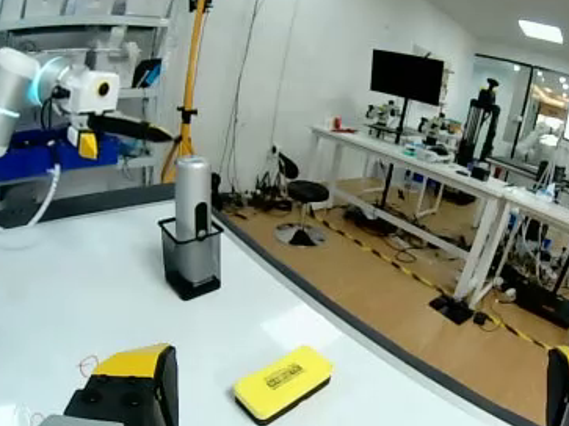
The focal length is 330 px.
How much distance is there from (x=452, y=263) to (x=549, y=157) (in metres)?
1.35

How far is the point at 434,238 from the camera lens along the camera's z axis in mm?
2152

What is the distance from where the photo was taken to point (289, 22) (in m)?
2.63

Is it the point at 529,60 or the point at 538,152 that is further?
the point at 529,60

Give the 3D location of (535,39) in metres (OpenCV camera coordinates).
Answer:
(3.618, -2.712, 3.414)

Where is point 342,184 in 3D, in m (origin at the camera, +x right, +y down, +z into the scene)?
(0.659, -0.333, 3.733)

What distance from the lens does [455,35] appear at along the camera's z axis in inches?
164.92

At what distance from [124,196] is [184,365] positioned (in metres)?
0.56

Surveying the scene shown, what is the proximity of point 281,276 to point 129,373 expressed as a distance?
1.559 feet

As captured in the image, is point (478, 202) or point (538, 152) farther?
point (478, 202)

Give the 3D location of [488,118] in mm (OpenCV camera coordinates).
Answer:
(2737, -1336, 3774)

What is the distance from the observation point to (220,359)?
0.37 metres

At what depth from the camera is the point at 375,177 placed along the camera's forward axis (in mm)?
4079

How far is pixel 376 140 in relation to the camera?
2.48m

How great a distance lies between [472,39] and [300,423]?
6268mm

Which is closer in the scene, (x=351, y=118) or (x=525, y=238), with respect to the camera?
(x=525, y=238)

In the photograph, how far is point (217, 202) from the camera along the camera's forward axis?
2706 mm

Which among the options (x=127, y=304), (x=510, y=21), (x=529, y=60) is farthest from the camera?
(x=529, y=60)

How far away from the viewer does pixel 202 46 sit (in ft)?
7.53

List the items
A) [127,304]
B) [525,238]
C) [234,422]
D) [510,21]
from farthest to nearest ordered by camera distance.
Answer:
[510,21] > [525,238] > [127,304] > [234,422]

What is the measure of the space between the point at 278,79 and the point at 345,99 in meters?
0.92

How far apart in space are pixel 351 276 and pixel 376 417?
1738 millimetres

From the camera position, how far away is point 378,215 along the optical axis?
2561mm
